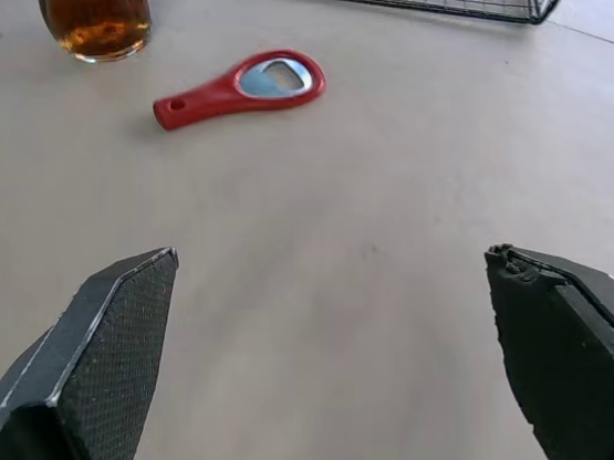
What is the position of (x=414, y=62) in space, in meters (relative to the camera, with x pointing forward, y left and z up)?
(0.245, -0.060, 0.094)

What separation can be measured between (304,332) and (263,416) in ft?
0.100

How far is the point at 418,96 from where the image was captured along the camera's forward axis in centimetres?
22.9

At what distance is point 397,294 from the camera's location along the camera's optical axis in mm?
159

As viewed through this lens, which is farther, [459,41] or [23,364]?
[459,41]

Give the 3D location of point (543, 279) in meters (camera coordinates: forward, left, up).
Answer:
(0.079, -0.042, -0.009)

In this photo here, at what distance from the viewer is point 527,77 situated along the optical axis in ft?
0.793

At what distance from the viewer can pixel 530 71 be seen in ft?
0.804

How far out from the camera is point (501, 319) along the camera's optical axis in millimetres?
94

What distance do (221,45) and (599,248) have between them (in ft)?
0.694

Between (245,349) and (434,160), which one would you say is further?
(434,160)

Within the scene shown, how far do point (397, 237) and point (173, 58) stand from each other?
0.531 ft

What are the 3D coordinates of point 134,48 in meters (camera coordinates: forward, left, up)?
(0.238, 0.097, 0.103)

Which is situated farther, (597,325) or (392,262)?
(392,262)

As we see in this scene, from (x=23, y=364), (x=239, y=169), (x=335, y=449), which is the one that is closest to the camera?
(x=23, y=364)

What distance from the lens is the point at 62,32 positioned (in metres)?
0.221

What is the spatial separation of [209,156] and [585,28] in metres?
0.247

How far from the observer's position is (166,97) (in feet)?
0.694

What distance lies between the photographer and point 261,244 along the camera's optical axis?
171mm

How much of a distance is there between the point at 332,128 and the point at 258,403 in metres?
0.132

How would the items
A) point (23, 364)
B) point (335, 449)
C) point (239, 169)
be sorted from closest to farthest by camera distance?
point (23, 364) → point (335, 449) → point (239, 169)

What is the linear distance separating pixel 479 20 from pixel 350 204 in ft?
0.576

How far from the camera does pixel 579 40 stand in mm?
265
